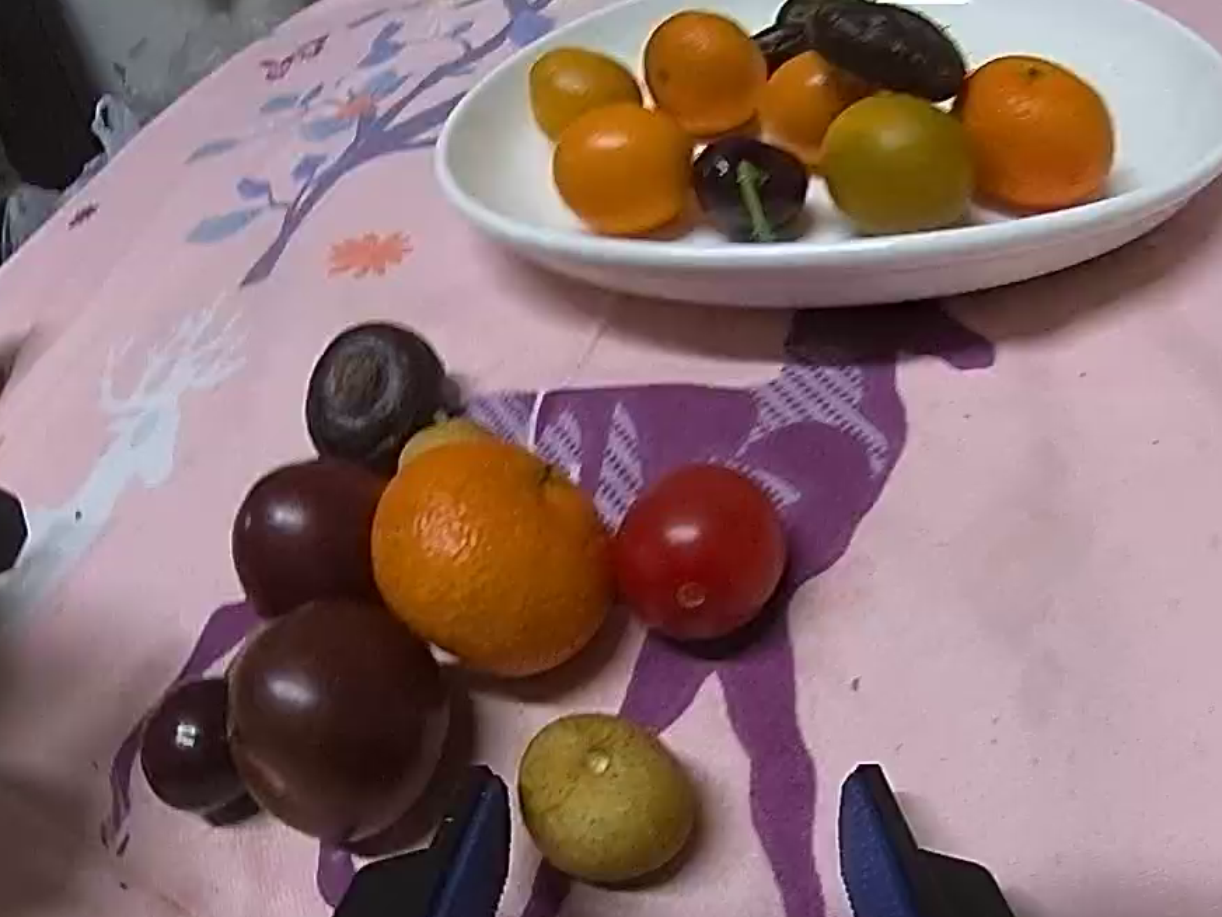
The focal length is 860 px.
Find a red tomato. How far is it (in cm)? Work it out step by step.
Position in the image: (698, 547)
Endpoints: (638, 614), (762, 490)
Size in the image = sqrt((762 - 638)**2 + (614 - 490)**2) = 175 px
True size ~ 2.9 cm
Distance from the camera = focal length * true size / size in the image = 860 * 2.9 / 175 = 14.3 cm
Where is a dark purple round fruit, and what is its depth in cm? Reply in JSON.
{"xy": [332, 693], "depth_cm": 12.5}
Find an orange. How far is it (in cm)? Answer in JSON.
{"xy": [1040, 129], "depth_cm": 18.0}
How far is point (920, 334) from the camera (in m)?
0.186
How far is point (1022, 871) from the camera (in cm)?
11.5
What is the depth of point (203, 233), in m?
0.345
